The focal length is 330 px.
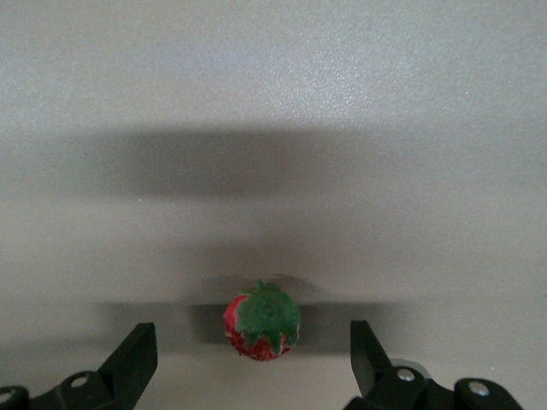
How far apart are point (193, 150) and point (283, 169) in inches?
1.47

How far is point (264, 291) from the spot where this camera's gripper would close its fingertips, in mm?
33

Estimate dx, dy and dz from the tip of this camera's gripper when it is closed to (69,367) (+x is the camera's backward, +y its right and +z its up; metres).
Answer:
(-0.002, -0.094, -0.022)

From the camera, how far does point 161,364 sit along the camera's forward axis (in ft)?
0.54

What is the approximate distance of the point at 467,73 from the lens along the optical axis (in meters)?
0.12

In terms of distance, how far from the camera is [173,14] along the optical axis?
121 millimetres

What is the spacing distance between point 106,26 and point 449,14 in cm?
12.5

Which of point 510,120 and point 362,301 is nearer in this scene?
point 510,120

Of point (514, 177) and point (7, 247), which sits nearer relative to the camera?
point (514, 177)

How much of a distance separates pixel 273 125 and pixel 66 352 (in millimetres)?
152

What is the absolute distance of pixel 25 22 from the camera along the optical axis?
0.12 m

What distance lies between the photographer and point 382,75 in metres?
0.12

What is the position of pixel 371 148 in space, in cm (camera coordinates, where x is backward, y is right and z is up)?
(-13.0, 3.8, 2.3)

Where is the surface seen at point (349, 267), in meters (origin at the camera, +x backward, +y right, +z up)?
(-0.143, 0.032, -0.027)

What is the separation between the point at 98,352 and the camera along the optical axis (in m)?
0.16

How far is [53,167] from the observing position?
139 mm

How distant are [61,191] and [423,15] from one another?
0.16 meters

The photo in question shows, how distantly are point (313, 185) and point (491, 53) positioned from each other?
0.08 m

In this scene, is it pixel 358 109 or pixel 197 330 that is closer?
pixel 358 109

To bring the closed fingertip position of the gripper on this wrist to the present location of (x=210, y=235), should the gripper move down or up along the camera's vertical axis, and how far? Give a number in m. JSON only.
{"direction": "up", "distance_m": 0.047}

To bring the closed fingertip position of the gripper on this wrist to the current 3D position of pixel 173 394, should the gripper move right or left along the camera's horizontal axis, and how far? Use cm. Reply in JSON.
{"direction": "left", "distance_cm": 4.1}

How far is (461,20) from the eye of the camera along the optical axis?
116 mm

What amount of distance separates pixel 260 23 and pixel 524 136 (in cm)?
10.8

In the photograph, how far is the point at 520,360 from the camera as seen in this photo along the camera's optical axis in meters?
0.15

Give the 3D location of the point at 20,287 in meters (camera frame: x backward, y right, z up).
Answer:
(-0.155, -0.121, -0.039)
